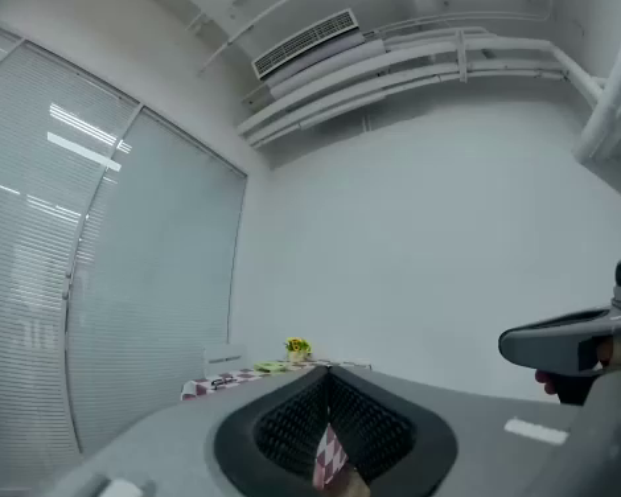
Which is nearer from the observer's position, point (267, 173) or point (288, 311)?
point (288, 311)

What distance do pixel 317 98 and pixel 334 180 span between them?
74.3 centimetres

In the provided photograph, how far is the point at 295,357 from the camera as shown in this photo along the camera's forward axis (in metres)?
1.161

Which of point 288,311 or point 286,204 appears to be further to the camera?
point 286,204

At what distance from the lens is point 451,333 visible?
2.912ft

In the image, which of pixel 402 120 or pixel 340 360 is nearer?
pixel 340 360

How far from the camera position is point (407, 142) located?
1410 millimetres

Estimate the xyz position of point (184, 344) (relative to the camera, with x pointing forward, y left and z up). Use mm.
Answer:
(1106, 837, -601)

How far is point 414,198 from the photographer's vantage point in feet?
4.092

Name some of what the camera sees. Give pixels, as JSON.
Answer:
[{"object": "distant table", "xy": [230, 382]}]

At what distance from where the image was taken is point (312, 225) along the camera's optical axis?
160.2 cm

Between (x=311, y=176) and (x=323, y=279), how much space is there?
0.963 meters

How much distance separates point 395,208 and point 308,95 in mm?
1142

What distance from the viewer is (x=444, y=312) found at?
0.944 metres

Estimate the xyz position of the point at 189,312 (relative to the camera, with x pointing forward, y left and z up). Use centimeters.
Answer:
(119.3, 81.6, -40.9)

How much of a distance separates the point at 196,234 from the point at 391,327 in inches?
57.06

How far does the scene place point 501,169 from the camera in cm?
98.3

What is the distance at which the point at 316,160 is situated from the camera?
1.827m
